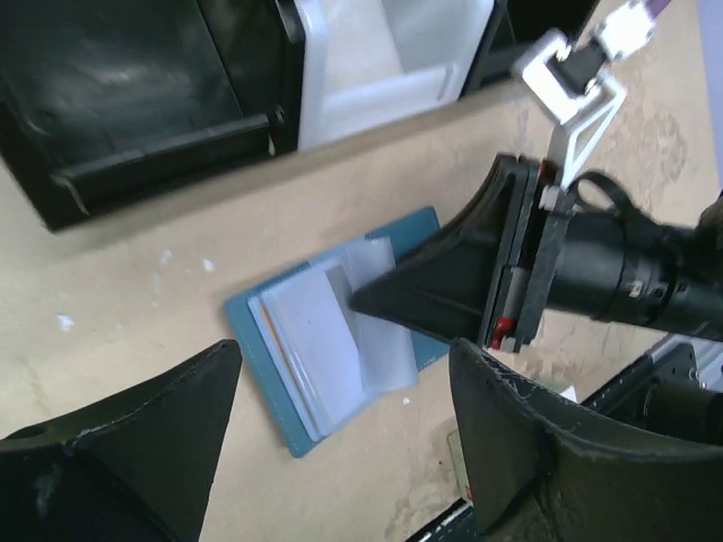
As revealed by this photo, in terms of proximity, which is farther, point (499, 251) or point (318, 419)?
point (318, 419)

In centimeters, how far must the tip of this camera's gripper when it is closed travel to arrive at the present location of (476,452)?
5.5

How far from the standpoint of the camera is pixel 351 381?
273 mm

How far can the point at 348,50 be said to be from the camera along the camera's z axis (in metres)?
0.278

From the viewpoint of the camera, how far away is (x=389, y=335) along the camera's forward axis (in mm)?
279

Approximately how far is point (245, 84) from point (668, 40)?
1.623 feet

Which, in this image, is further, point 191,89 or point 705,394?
point 705,394

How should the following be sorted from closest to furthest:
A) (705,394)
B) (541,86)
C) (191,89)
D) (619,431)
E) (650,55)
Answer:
(619,431) < (541,86) < (191,89) < (705,394) < (650,55)

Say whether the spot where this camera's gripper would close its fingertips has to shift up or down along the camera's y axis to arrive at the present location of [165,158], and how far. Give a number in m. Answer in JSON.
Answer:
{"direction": "up", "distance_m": 0.076}

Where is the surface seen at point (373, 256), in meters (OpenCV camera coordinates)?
(0.004, -0.011, 0.279)

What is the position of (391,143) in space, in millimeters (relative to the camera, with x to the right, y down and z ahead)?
(16, -89, 298)

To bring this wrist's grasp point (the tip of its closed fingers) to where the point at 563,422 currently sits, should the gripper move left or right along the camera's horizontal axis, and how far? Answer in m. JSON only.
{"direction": "right", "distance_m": 0.043}

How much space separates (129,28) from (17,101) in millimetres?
62

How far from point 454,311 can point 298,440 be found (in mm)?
118

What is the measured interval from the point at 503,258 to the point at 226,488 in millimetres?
198

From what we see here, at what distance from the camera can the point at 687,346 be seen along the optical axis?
0.495 meters

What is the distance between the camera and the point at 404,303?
24.8 cm

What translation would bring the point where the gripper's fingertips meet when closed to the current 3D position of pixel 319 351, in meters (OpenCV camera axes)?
(-0.021, 0.021, 0.116)

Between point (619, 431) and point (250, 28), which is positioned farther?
point (250, 28)

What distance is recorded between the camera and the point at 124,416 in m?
0.081

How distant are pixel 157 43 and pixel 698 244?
0.915 feet

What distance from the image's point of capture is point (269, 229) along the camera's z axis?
0.841ft

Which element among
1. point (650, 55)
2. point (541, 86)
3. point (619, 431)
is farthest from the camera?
point (650, 55)

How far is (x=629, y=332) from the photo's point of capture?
1.491ft

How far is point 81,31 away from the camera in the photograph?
20.5cm

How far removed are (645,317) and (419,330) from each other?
0.376 feet

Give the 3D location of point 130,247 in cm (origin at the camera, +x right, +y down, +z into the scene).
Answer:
(-11.9, -1.4, 22.0)
